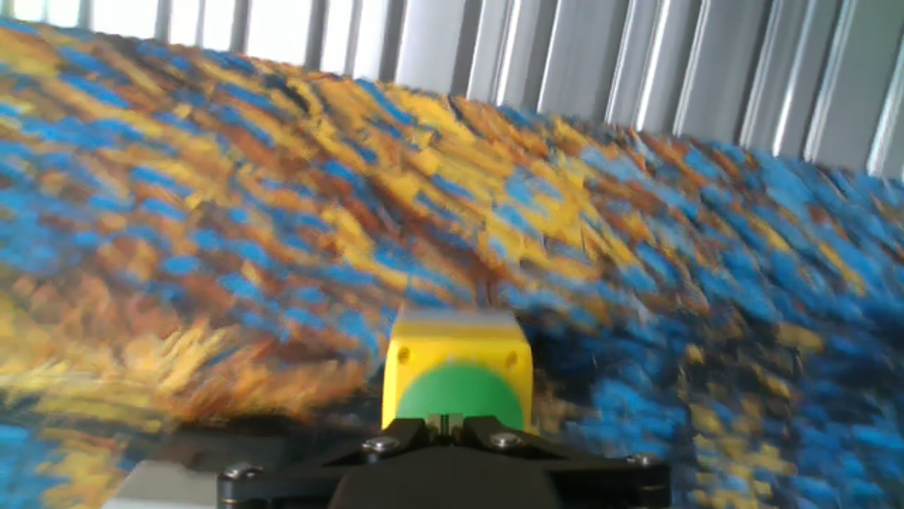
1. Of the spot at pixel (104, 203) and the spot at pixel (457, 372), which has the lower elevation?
The spot at pixel (104, 203).
